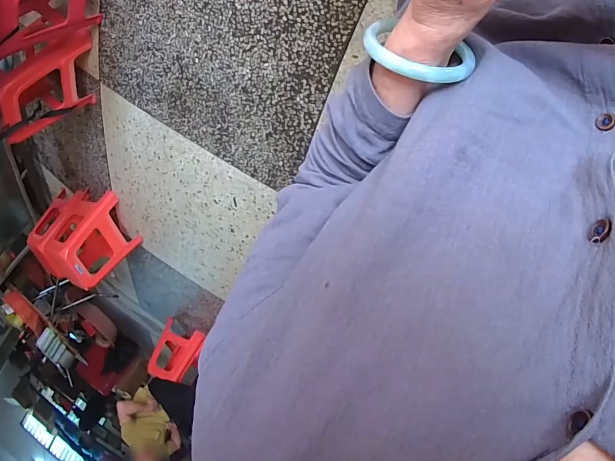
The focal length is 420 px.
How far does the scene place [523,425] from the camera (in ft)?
0.39

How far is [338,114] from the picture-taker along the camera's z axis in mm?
270

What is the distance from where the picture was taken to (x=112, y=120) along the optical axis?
67.32 inches

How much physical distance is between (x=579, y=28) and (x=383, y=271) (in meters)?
0.20

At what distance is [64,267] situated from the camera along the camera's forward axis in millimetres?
2025

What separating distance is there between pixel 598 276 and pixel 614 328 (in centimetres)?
2.6

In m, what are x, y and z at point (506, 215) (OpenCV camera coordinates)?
(0.093, -0.006, 0.180)

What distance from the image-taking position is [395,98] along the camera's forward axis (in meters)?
0.23

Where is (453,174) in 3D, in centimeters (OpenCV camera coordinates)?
(6.9, -2.6, 18.6)

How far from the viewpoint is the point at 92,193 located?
2260 millimetres

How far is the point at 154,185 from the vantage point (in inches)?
74.09

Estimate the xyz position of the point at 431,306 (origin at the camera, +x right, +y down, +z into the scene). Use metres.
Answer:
(0.050, 0.032, 0.165)

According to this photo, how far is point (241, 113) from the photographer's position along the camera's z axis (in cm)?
132.1

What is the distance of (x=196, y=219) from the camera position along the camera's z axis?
1886 millimetres

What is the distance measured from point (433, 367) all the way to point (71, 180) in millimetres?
2761
